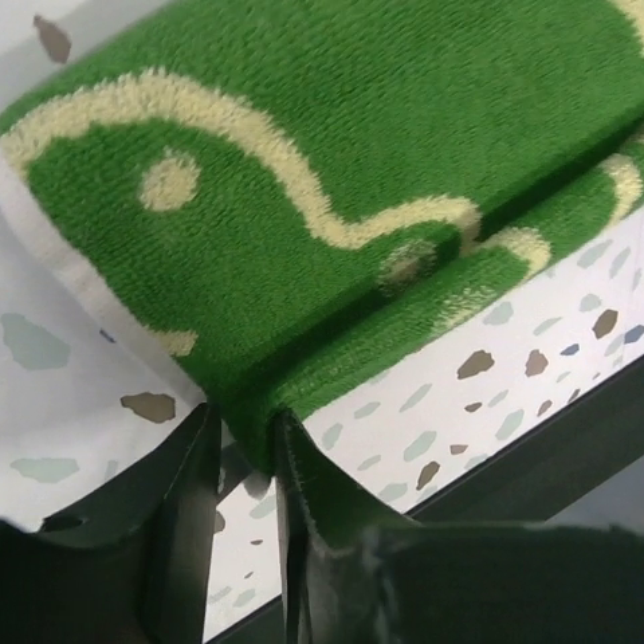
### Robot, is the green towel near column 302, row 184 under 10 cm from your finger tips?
Yep.

